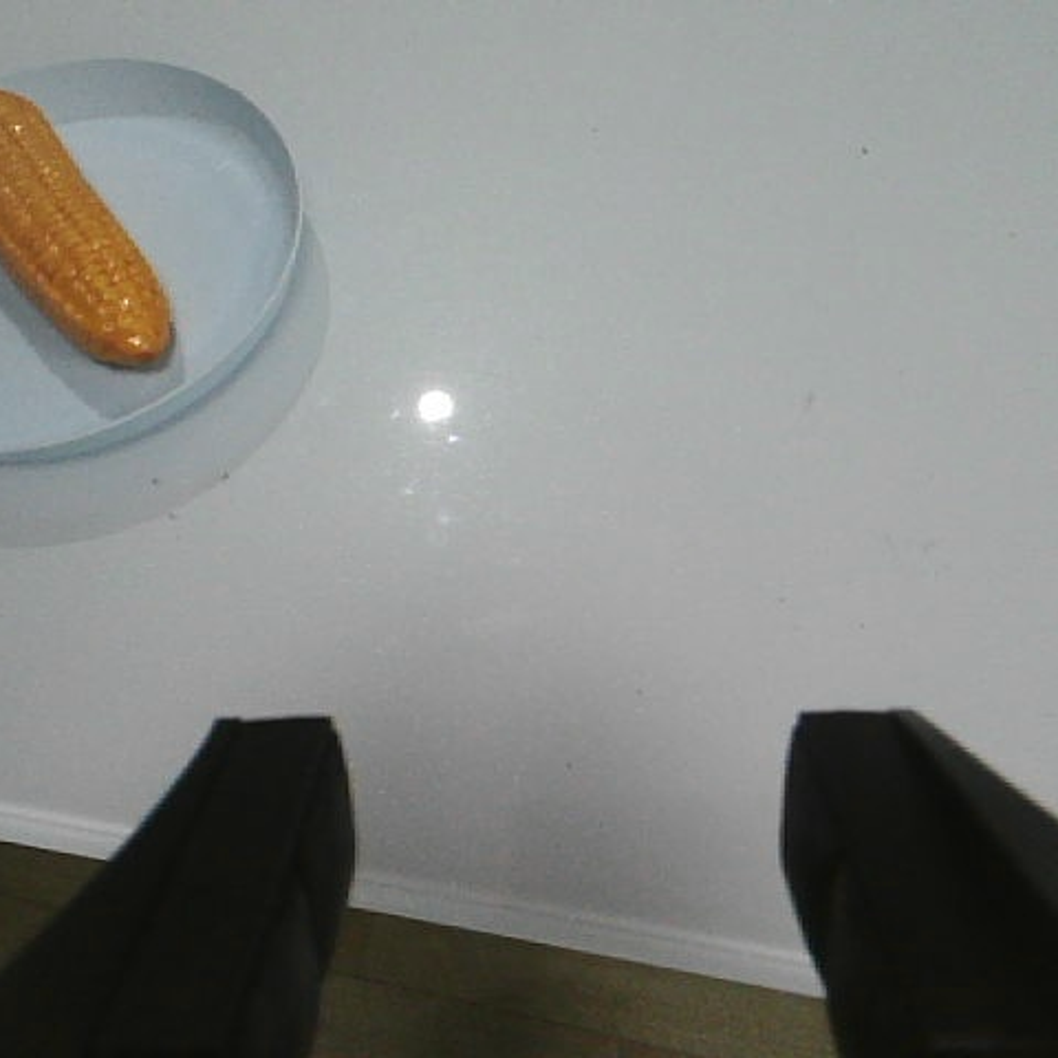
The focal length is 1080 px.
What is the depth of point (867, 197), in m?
0.41
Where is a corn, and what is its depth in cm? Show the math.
Position in the image: (5, 170)
Edges: (5, 265), (98, 199)
Span in pixels = sqrt((98 - 5)^2 + (265 - 199)^2) = 114 px
True span: about 3.9 cm
Distance = focal length * true span / span in pixels = 1080 * 3.9 / 114 = 36.9 cm
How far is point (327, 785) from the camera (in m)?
0.10
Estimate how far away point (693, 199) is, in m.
0.42
